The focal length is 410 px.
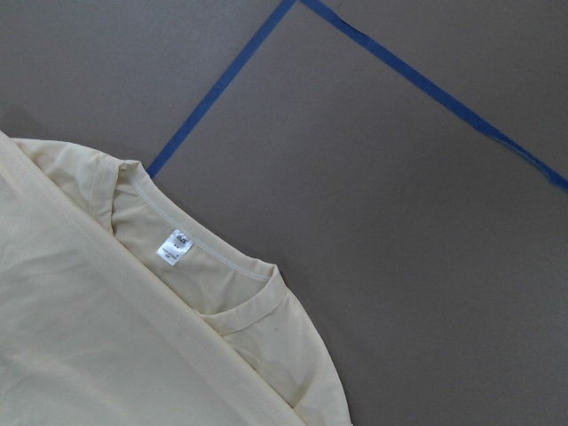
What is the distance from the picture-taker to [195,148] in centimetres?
35.1

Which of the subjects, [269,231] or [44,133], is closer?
[269,231]

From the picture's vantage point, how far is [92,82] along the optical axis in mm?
369

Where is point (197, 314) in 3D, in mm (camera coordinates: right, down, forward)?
(-72, 85, 337)

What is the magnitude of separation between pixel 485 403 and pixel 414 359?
0.058 m

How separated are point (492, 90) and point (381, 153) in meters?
0.098

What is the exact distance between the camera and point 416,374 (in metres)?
0.313

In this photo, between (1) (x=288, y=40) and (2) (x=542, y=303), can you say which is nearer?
(2) (x=542, y=303)

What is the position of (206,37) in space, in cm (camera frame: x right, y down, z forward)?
(-6.9, -15.2, 35.8)

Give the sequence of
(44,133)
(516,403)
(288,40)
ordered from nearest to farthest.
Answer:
1. (516,403)
2. (288,40)
3. (44,133)

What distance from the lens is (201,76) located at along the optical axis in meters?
0.356

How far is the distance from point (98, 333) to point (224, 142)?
0.193 metres

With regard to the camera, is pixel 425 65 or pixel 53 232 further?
pixel 53 232

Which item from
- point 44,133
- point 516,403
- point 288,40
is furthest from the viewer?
point 44,133

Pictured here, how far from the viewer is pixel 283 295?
1.076ft

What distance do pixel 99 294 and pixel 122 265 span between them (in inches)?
1.24

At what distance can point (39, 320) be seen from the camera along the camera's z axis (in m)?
0.352

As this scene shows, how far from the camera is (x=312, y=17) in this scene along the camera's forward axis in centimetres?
34.6

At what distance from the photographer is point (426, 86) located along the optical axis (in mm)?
327

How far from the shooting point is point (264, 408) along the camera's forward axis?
321mm

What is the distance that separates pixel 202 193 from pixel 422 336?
21.0 centimetres

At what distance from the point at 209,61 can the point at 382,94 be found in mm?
151

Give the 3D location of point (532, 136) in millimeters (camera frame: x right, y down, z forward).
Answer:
(189, -58, 314)
